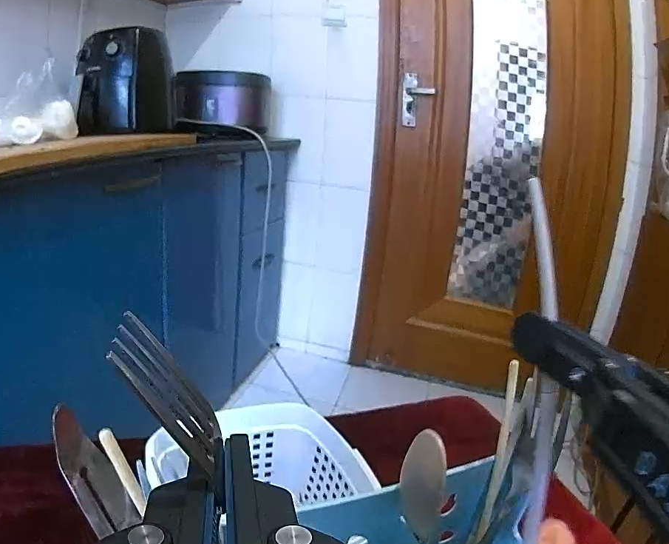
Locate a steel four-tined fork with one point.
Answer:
(164, 387)

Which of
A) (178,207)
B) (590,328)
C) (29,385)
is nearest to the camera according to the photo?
(29,385)

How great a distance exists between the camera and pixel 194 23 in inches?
57.42

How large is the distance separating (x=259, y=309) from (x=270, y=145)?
21.00 inches

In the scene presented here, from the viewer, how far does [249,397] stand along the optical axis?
55.20 inches

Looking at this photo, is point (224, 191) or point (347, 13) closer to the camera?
point (224, 191)

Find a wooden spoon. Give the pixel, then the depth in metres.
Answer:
(424,476), 0.167 metres

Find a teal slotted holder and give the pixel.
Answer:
(397, 524)

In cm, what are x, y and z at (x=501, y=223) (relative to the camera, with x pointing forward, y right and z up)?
(146.6, 56.7, 17.1)

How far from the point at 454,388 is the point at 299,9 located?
4.698ft

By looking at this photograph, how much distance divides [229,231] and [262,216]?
22.2 centimetres

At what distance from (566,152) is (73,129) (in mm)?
1412

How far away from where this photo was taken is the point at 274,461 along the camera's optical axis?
323 millimetres

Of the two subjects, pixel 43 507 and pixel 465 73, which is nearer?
pixel 43 507

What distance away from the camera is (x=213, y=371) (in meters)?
1.198

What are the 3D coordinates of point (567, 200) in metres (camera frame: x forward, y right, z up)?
(1.385, 0.792, 0.251)

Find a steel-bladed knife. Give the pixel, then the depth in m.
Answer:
(79, 465), 0.119 m

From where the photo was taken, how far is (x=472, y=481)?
207mm

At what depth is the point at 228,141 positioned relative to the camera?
3.389 feet

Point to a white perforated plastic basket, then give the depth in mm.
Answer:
(301, 450), 315 mm

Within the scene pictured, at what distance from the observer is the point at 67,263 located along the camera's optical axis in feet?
1.941

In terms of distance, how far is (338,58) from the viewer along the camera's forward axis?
55.75 inches
